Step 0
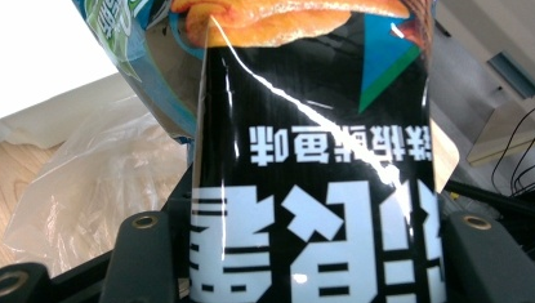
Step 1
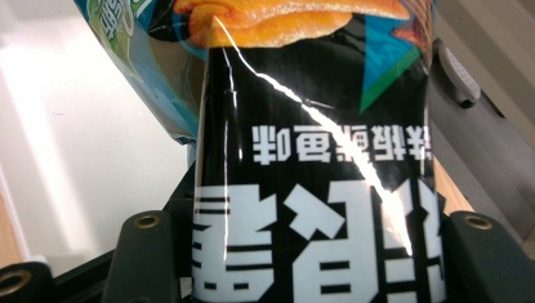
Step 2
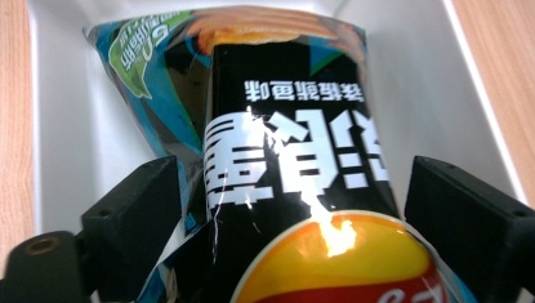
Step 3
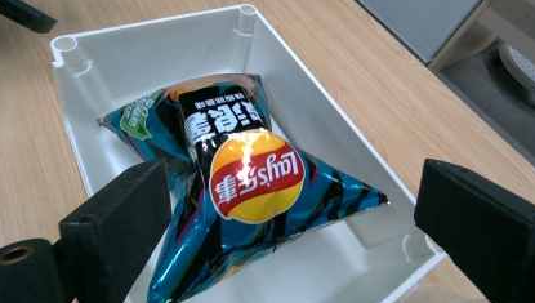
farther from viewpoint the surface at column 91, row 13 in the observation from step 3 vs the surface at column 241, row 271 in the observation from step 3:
The surface at column 91, row 13 in the observation from step 3
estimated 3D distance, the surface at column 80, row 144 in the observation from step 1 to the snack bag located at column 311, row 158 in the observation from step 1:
26.0 centimetres
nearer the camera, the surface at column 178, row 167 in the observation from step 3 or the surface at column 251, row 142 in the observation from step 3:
The surface at column 251, row 142 in the observation from step 3
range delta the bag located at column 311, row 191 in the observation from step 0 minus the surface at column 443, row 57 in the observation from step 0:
-161.8 centimetres
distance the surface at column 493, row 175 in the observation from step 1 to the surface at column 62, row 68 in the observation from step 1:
183.5 centimetres
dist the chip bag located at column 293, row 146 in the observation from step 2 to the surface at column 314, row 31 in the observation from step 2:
5.3 centimetres
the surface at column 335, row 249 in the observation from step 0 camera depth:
6.2 centimetres
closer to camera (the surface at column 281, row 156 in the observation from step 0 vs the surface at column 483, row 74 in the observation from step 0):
The surface at column 281, row 156 in the observation from step 0
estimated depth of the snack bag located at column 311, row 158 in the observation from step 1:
6.4 centimetres
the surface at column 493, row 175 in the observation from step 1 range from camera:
145.5 centimetres
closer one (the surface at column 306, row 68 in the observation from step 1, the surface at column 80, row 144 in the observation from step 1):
The surface at column 306, row 68 in the observation from step 1
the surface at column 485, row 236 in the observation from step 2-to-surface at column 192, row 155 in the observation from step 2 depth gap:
6.0 centimetres
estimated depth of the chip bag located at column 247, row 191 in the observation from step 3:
15.8 centimetres
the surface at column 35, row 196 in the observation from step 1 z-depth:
22.3 centimetres
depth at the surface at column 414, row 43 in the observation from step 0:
6.6 centimetres
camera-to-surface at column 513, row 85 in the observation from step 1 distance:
108.0 centimetres
